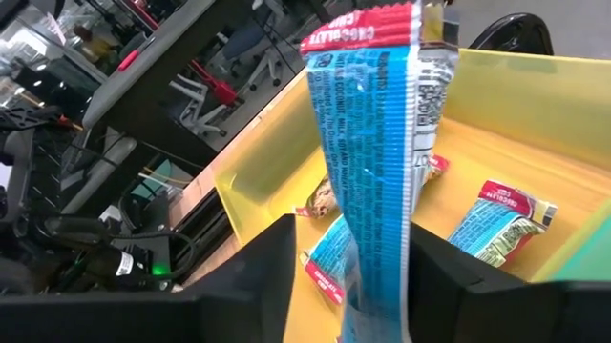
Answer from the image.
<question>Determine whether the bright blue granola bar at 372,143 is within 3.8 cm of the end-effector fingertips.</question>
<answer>no</answer>
